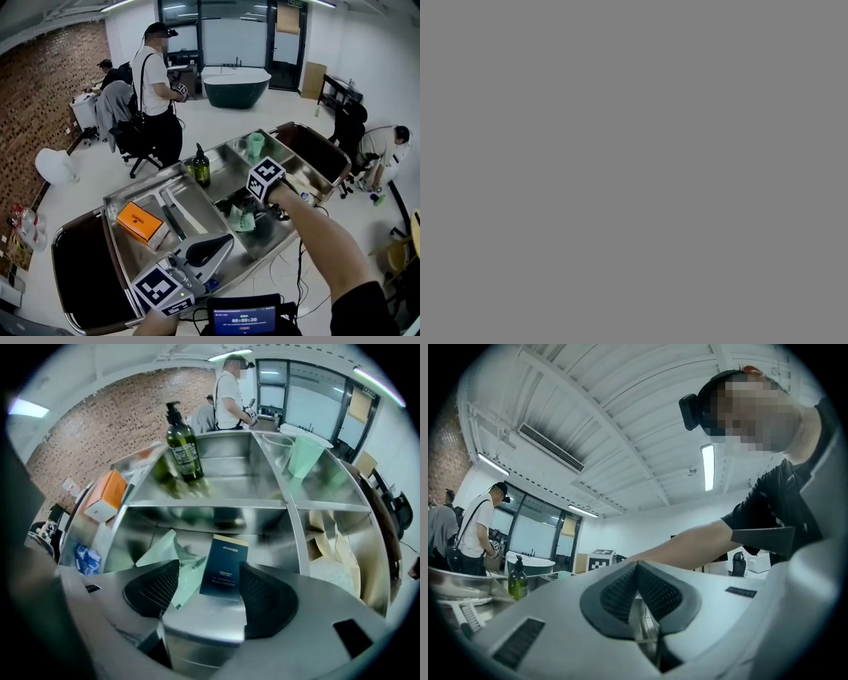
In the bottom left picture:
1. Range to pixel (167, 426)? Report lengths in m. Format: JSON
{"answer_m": 2.680}
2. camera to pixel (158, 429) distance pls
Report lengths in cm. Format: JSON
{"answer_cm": 253.4}
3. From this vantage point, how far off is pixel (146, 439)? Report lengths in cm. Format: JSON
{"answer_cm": 245.3}
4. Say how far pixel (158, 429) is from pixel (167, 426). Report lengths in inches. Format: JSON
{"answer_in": 15.1}
